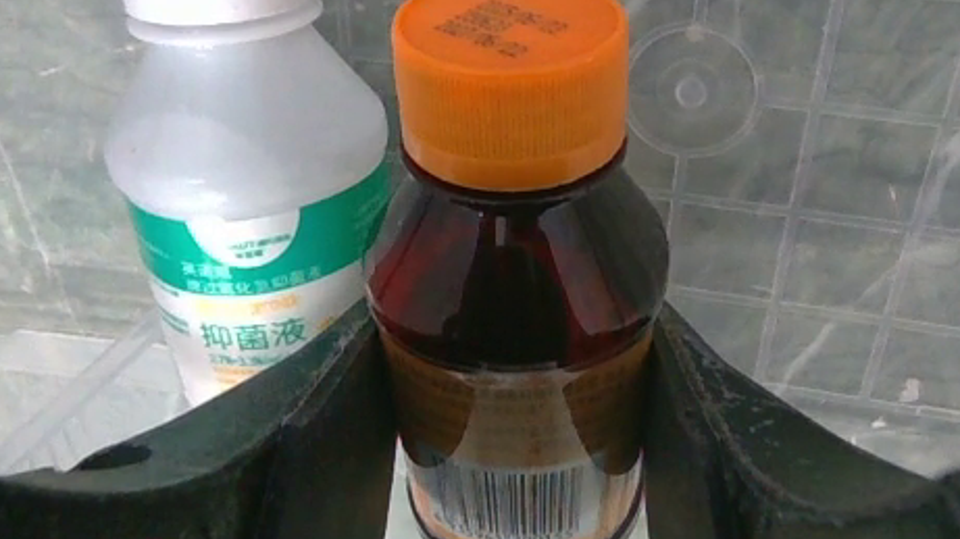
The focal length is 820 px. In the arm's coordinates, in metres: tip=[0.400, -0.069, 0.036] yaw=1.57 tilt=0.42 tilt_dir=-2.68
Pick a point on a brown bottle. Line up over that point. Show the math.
Brown bottle: pixel (517, 261)
Spot straight below the gripper: (567, 316)
Gap right in the image ≈ 0.002 m
Gap up in the image ≈ 0.035 m
Image right, in the arm's axes = (cos(yaw), sin(yaw)) = (cos(1.57), sin(1.57)) = (0.001, 1.000)
Image up, in the arm's axes = (-sin(yaw), cos(yaw)) = (-1.000, 0.001)
Move = gap right × image right + gap up × image up = 0.002 × (0.001, 1.000) + 0.035 × (-1.000, 0.001) = (-0.035, 0.002) m
Target = tip + move = (0.400, -0.069) + (-0.035, 0.002) = (0.365, -0.067) m
Distance to move = √((-0.035)² + 0.002²) = 0.035 m
Lined up already (within 0.02 m)? 0.035 ≥ 0.02, so no
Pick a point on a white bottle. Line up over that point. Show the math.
White bottle: pixel (244, 146)
Spot straight below the gripper: (567, 316)
Gap right in the image ≈ -0.046 m
Gap up in the image ≈ 0.038 m
Image right, in the arm's axes = (cos(yaw), sin(yaw)) = (cos(1.57), sin(1.57)) = (0.001, 1.000)
Image up, in the arm's axes = (-sin(yaw), cos(yaw)) = (-1.000, 0.001)
Move = gap right × image right + gap up × image up = -0.046 × (0.001, 1.000) + 0.038 × (-1.000, 0.001) = (-0.038, -0.046) m
Target = tip + move = (0.400, -0.069) + (-0.038, -0.046) = (0.362, -0.115) m
Distance to move = √((-0.038)² + (-0.046)²) = 0.060 m
Lined up already (within 0.02 m)? 0.060 ≥ 0.02, so no
